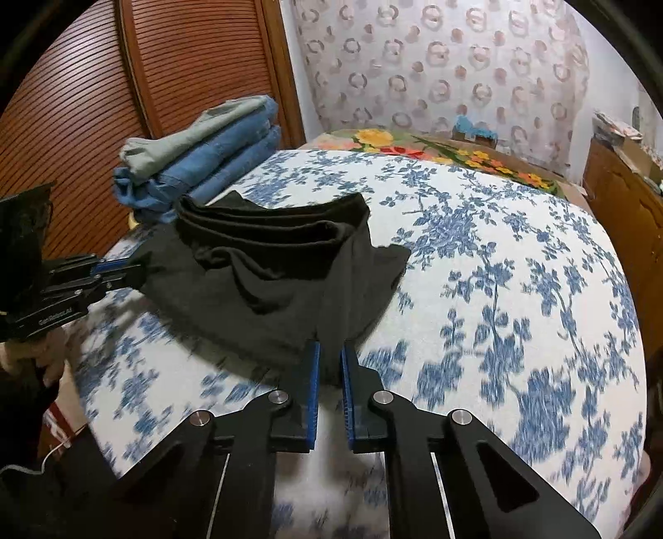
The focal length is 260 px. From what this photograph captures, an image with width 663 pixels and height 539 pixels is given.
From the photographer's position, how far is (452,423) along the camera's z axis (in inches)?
2.45

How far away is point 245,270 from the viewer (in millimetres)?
175

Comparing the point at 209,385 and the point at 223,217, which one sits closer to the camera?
the point at 209,385

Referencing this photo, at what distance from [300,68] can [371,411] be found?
2.374 meters

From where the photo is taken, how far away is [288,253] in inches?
6.89

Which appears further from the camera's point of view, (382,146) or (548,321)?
(382,146)

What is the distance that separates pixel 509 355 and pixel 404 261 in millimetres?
98

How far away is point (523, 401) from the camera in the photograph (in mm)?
107

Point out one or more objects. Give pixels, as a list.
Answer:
- wooden slatted door [83, 104]

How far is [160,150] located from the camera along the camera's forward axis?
244 mm

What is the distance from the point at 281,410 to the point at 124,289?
268 mm

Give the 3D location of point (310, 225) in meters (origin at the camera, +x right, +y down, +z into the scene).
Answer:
(-0.011, -0.042, 0.177)

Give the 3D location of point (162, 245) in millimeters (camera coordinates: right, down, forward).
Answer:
(-139, -36, 188)

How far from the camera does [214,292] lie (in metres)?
0.168

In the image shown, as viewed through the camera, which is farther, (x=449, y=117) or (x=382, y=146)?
(x=449, y=117)

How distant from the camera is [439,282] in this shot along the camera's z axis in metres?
0.173

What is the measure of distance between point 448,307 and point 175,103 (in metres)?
0.965

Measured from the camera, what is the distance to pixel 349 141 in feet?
3.599
